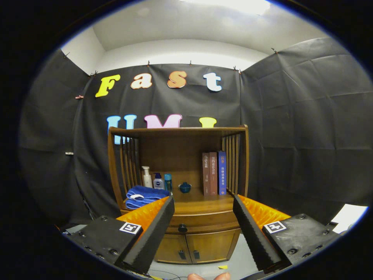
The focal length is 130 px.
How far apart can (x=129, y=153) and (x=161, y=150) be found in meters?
0.21

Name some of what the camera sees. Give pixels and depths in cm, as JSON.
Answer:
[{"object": "wooden cabinet", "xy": [182, 237], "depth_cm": 42.7}, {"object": "countertop", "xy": [201, 198], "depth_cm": 57.7}, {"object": "folded blue towel", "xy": [144, 196], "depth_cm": 48.2}]

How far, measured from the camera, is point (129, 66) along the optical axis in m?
1.25

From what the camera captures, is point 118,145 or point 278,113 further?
point 118,145

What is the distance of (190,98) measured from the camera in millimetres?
1226

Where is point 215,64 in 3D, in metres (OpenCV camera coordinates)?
(0.336, -1.137, 1.358)

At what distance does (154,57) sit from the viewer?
4.349 ft

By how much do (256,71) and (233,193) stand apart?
1394mm

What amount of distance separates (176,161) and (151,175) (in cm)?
19.1

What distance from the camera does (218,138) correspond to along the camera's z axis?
80.6cm

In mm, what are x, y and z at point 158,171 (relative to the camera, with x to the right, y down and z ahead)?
(-183, 223, 770)

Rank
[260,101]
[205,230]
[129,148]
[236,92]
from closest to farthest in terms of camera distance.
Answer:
[205,230] → [129,148] → [260,101] → [236,92]

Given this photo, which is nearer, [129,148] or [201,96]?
[129,148]

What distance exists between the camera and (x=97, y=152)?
1.03m

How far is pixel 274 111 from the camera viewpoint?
860 millimetres

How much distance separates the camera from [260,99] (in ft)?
3.34

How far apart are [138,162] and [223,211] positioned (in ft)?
1.86

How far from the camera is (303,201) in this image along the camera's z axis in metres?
0.48
